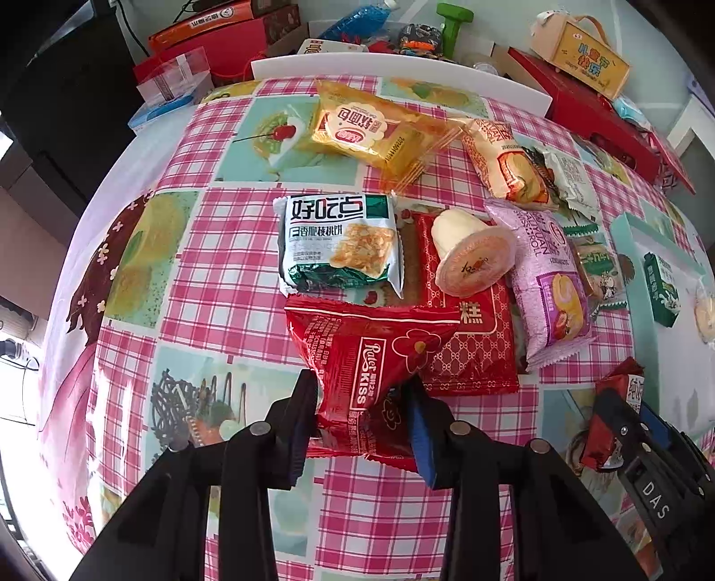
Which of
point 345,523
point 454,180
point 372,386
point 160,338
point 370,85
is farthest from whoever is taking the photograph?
point 370,85

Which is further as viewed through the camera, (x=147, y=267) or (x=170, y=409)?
(x=147, y=267)

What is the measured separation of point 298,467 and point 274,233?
0.143 meters

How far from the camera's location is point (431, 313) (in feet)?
0.334

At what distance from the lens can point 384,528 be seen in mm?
113

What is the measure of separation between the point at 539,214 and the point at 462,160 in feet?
0.286

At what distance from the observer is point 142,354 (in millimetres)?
144

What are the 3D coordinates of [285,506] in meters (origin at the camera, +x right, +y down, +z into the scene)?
(-0.039, 0.109, 0.118)

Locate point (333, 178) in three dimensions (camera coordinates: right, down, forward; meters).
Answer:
(-0.017, -0.095, 0.186)

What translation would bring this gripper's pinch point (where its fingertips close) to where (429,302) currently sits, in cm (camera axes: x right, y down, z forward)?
(4.0, -3.8, 1.6)

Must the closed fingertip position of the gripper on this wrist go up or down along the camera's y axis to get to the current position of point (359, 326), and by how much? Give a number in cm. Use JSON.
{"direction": "up", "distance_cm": 2.8}

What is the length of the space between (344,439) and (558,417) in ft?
0.471

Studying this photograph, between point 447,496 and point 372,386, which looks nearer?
point 372,386

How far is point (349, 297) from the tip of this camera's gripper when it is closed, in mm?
47

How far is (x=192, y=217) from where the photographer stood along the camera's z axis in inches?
6.88

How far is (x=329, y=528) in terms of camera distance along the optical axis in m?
0.114

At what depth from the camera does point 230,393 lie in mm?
138

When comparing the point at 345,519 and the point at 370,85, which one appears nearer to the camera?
the point at 345,519

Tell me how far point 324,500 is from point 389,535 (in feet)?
0.138

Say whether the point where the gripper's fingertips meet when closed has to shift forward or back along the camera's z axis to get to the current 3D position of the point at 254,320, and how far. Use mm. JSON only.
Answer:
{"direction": "forward", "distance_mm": 21}

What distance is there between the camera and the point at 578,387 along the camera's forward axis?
137 mm

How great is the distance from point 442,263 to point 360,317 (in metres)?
0.048

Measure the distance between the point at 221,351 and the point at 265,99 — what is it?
0.242 meters

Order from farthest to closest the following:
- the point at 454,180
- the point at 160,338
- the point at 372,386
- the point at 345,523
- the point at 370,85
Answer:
the point at 370,85
the point at 454,180
the point at 160,338
the point at 345,523
the point at 372,386

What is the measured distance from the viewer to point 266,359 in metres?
0.144

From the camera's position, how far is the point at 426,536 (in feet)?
0.362

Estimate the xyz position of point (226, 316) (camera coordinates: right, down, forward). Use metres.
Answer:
(-0.078, 0.006, 0.152)
